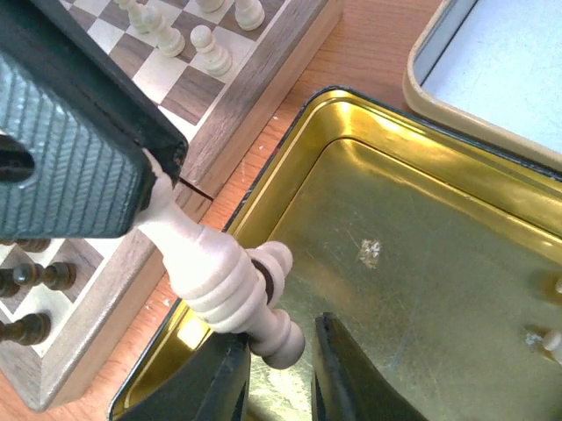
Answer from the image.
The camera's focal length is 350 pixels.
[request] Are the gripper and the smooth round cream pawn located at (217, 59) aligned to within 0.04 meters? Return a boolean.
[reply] false
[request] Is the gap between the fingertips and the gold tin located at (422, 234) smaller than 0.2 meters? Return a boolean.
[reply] true
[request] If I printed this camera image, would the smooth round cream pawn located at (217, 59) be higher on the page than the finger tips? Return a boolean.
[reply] true
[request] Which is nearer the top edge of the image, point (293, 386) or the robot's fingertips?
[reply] the robot's fingertips
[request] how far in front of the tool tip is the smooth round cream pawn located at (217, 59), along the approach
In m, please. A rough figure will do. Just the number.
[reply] 0.13
